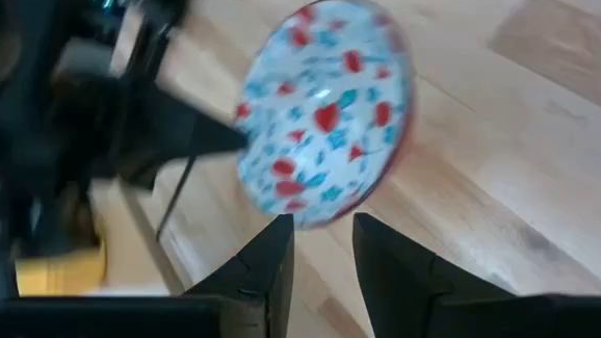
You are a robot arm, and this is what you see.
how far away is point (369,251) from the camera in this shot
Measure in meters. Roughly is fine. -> About 0.09 meters from the camera.
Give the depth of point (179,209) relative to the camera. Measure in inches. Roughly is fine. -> 21 inches, roughly.
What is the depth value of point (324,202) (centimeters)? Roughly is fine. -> About 19 centimeters from the camera.
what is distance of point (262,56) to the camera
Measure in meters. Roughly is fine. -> Around 0.21 meters.
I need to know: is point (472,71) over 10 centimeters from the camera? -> yep
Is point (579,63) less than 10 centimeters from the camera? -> nope
